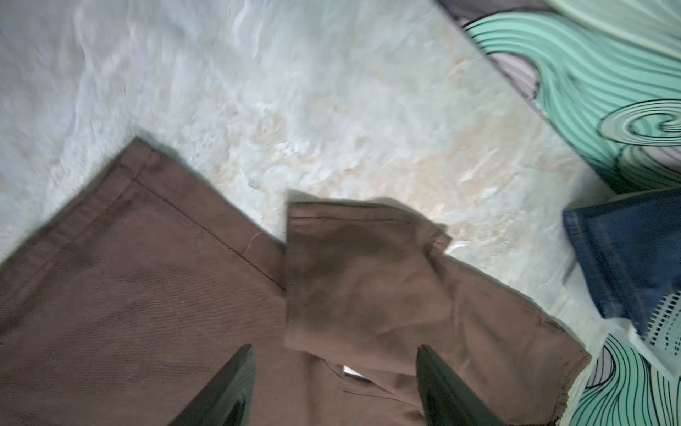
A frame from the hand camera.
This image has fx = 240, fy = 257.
Is point 491,43 nearer the camera than point 532,126 is? Yes or no?

yes

What depth does the camera see point 534,299 at?

Looks like 42.7 centimeters.

Is point 543,152 set back farther from the camera than point 209,380? Yes or no?

yes

